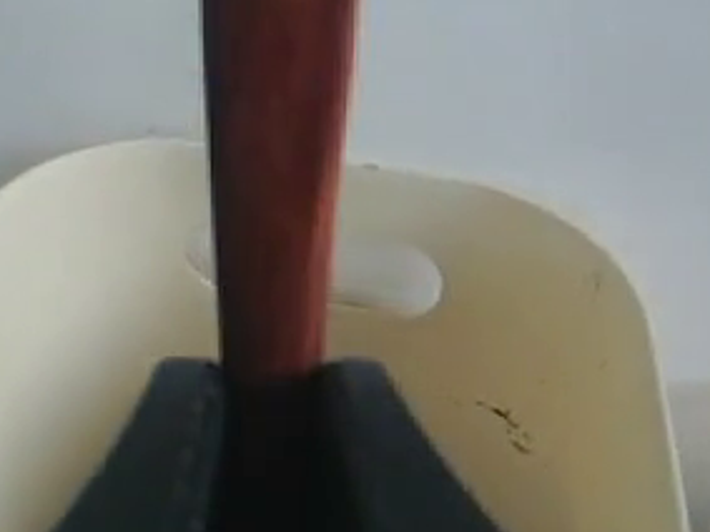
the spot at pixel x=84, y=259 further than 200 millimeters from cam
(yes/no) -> Yes
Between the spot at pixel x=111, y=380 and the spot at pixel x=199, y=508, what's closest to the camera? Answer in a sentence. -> It's the spot at pixel x=199, y=508.
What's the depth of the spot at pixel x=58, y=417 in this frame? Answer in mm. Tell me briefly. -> 377 millimeters or so.
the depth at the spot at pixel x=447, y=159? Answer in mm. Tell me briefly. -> Close to 351 millimeters.
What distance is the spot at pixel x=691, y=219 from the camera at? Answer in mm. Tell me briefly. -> 349 millimeters or so.
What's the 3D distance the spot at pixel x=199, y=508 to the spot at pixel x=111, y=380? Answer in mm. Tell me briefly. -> 310 millimeters
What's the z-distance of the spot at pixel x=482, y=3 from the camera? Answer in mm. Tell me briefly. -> Estimated at 319 millimeters.
